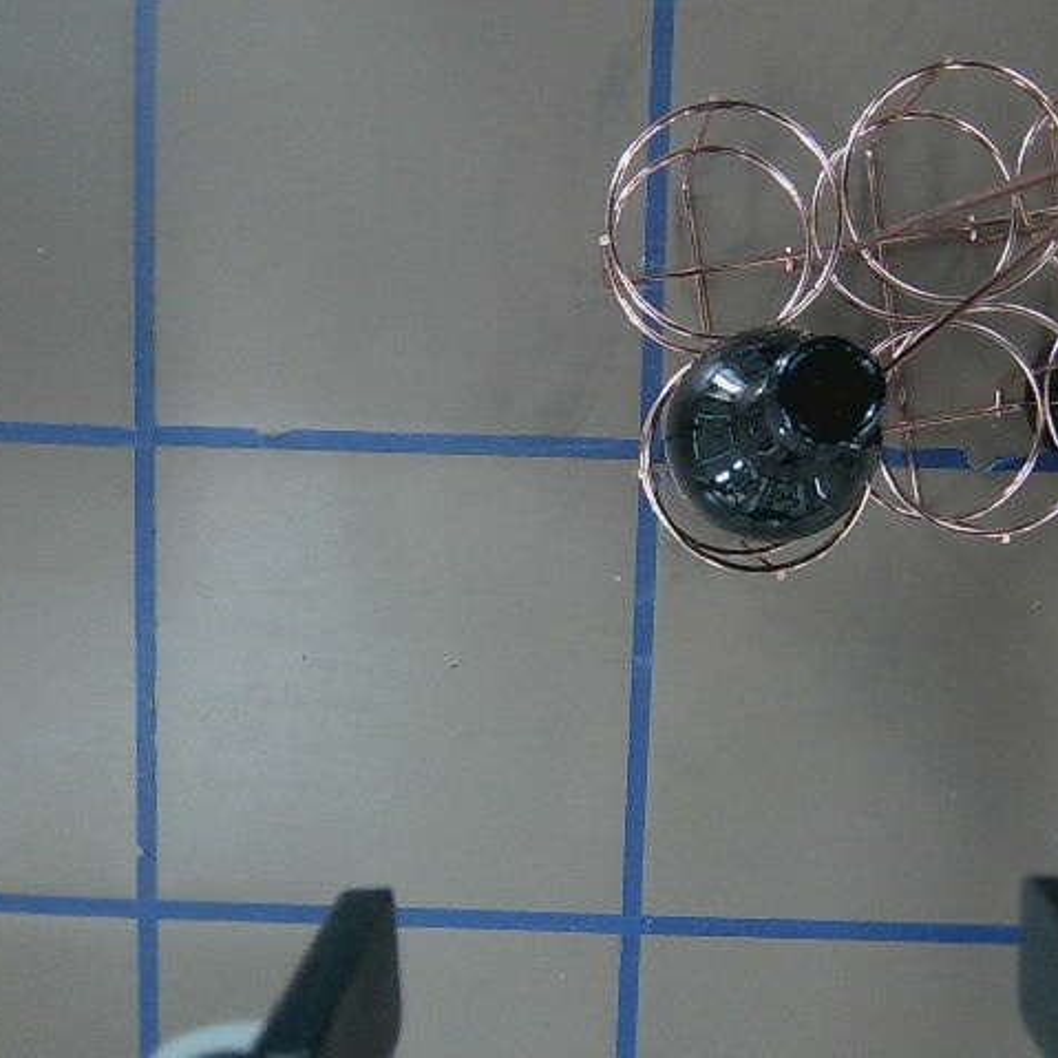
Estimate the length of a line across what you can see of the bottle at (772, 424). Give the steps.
True span ≈ 7.1 cm
Edge pixels: (760, 540), (783, 327)
Span in the image = √((783 - 760)² + (540 - 327)²) = 214 px
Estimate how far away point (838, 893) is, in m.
0.512
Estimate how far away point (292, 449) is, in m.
0.492
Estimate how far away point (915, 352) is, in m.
0.484
